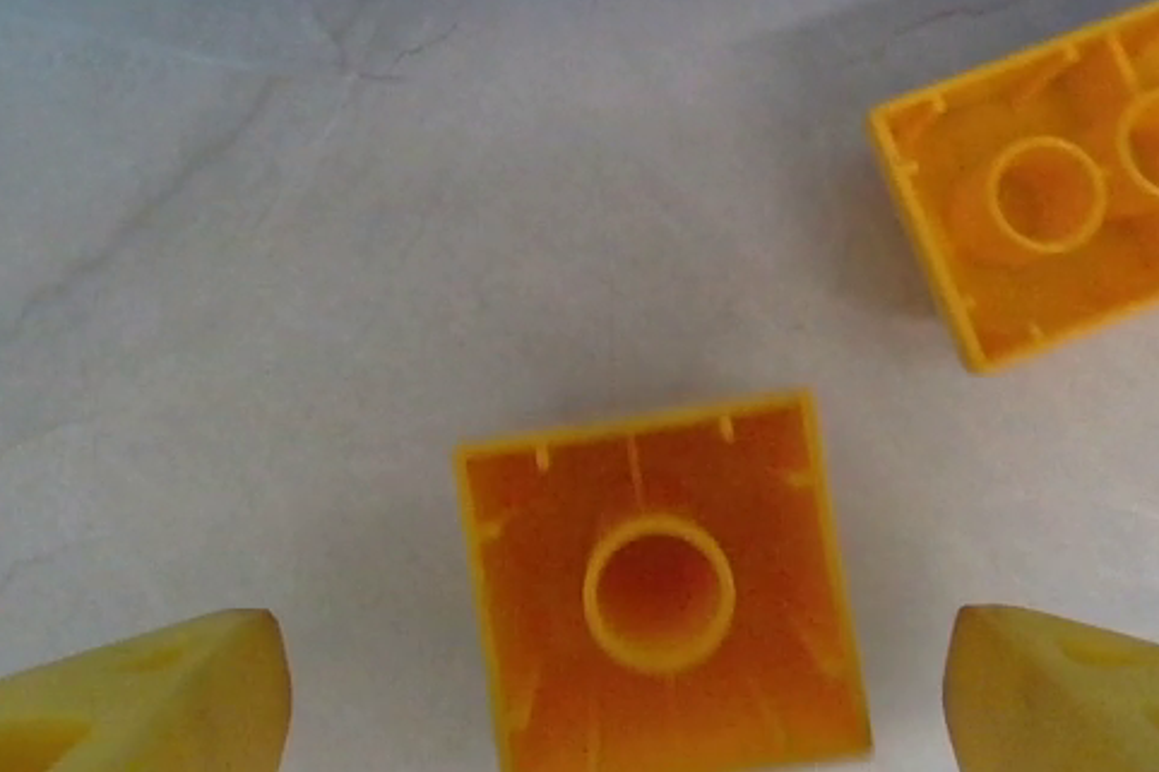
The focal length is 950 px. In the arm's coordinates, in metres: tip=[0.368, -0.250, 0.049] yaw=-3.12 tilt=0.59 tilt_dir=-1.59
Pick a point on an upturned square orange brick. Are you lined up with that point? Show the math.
Upturned square orange brick: pixel (664, 595)
Spot straight below the gripper: (614, 661)
Offset right in the picture ~ 0.005 m
Offset up in the picture ~ 0.008 m
Picture right, in the arm's axes = (cos(yaw), sin(yaw)) = (cos(-3.12), sin(-3.12)) = (-1.000, -0.022)
Picture up, in the arm's axes = (-sin(yaw), cos(yaw)) = (0.022, -1.000)
Move = offset right * picture right + offset up * picture up = 0.005 * (-1.000, -0.022) + 0.008 * (0.022, -1.000) = (-0.005, -0.008) m
Target = tip + move = (0.368, -0.250) + (-0.005, -0.008) = (0.363, -0.258) m
Distance to move = sqrt((-0.005)**2 + (-0.008)**2) = 0.009 m
Lined up (within 0.02 m)? 0.009 < 0.02, so yes
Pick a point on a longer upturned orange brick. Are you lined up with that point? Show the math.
Longer upturned orange brick: pixel (1150, 169)
Spot straight below the gripper: (614, 661)
Offset right in the picture ~ 0.064 m
Offset up in the picture ~ 0.053 m
Picture right, in the arm's axes = (cos(yaw), sin(yaw)) = (cos(-3.12), sin(-3.12)) = (-1.000, -0.022)
Picture up, in the arm's axes = (-sin(yaw), cos(yaw)) = (0.022, -1.000)
Move = offset right * picture right + offset up * picture up = 0.064 * (-1.000, -0.022) + 0.053 * (0.022, -1.000) = (-0.063, -0.054) m
Target = tip + move = (0.368, -0.250) + (-0.063, -0.054) = (0.305, -0.304) m
Distance to move = sqrt((-0.063)**2 + (-0.054)**2) = 0.083 m
Lined up (within 0.02 m)? 0.083 >= 0.02, so no
